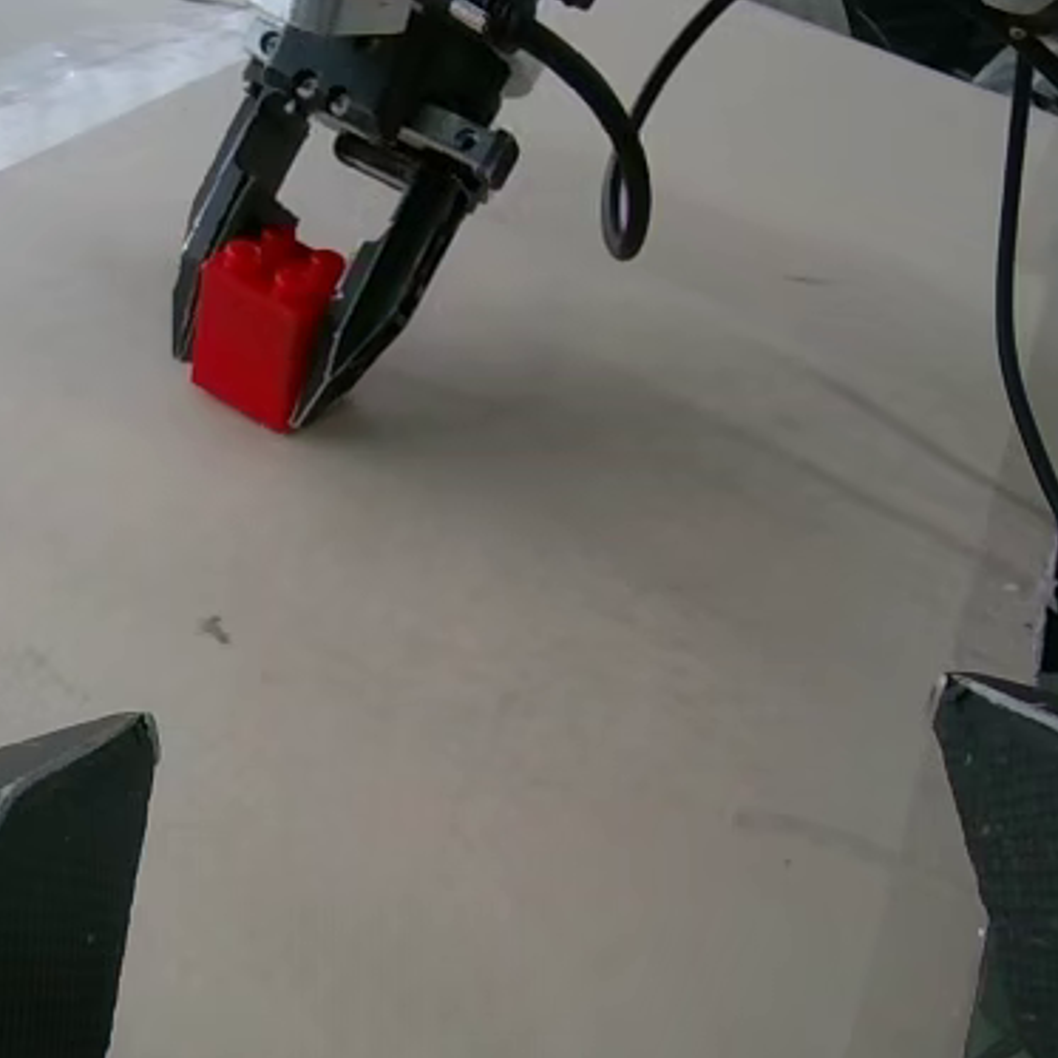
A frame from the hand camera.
Q: How far should the jaws open to grab the red cube? Give it in inches.
A: 1.3 inches.
Q: Give the true size of the red cube along its longest axis. Give it in inches.
A: 1.9 inches.
Q: How far away does the red cube sit from the point where this was shot? Give it in inches.
A: 11.2 inches.
